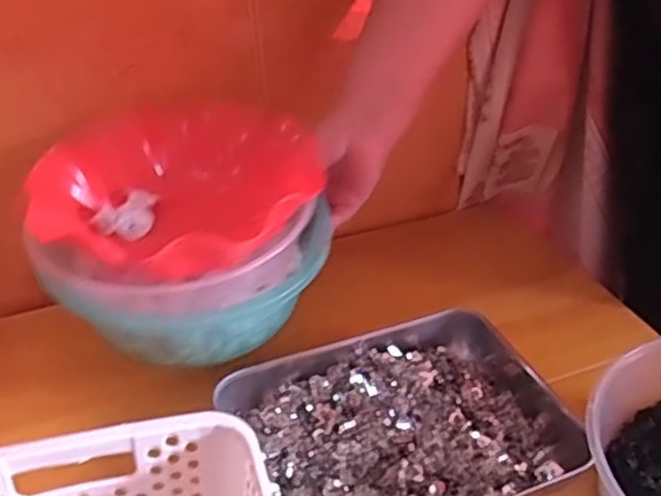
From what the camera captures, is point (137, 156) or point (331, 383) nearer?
point (331, 383)

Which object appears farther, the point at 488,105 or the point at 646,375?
the point at 488,105

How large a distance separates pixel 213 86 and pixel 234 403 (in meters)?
0.30

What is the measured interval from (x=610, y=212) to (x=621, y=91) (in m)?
0.14

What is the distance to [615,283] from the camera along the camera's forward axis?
79.8cm

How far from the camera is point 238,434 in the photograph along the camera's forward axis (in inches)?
16.85

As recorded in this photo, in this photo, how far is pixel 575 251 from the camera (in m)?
0.85

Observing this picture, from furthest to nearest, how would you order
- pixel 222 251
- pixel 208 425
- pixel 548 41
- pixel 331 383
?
pixel 548 41 → pixel 331 383 → pixel 222 251 → pixel 208 425

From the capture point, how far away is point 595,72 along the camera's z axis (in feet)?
2.41

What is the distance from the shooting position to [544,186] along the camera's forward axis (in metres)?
0.84

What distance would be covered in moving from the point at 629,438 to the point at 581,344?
163 millimetres

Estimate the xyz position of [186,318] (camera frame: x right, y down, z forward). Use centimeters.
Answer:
(-11.3, 5.5, 56.1)

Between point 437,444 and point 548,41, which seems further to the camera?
point 548,41

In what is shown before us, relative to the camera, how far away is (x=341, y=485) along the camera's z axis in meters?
0.52

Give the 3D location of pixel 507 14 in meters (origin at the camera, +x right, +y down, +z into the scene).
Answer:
(0.182, -0.239, 0.730)

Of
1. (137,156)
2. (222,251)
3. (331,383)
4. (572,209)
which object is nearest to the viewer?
(222,251)

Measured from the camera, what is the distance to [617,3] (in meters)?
0.68

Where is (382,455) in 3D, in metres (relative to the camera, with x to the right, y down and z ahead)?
(0.040, 0.158, 0.531)

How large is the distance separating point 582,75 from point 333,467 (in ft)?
1.62

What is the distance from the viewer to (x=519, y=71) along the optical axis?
2.498ft

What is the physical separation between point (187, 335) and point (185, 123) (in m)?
0.21

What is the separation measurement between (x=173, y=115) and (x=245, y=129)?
0.07m

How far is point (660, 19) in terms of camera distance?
63.2cm
